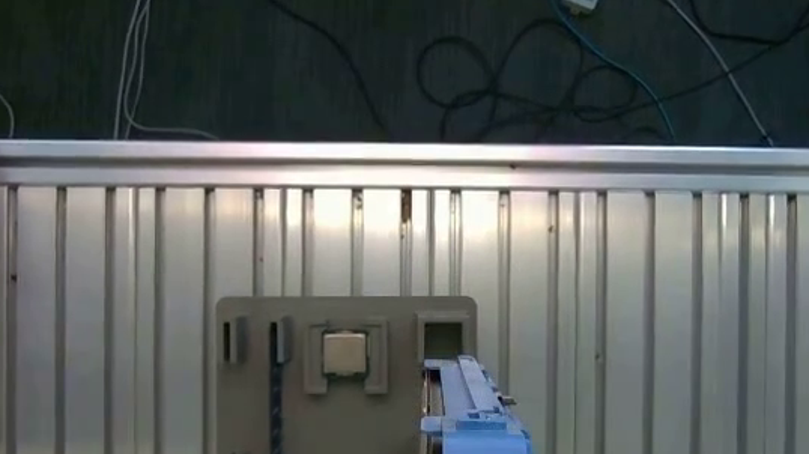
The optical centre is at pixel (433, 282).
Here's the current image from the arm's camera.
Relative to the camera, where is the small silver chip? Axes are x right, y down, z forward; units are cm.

-6.6, 5.4, 46.3

